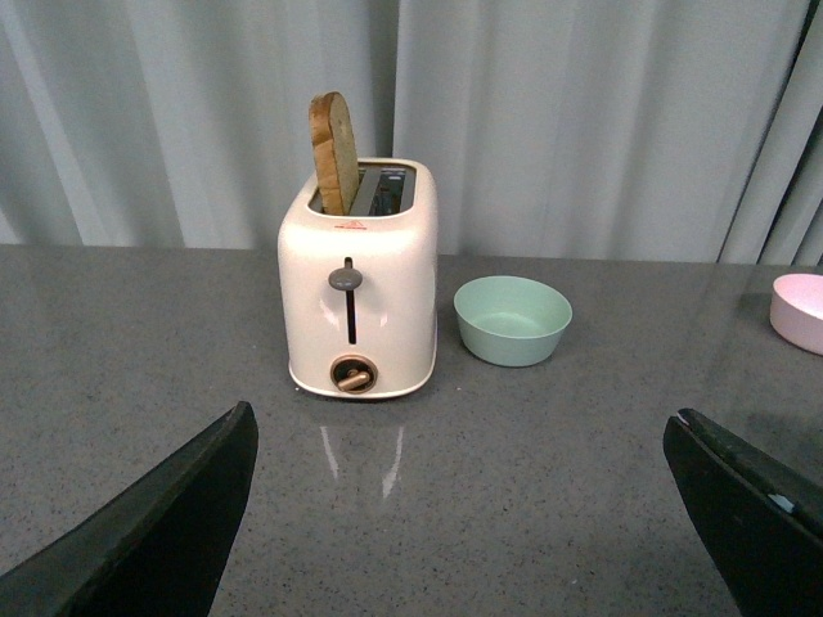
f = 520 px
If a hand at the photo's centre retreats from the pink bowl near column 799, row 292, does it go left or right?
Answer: left
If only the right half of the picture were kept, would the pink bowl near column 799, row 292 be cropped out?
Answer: no
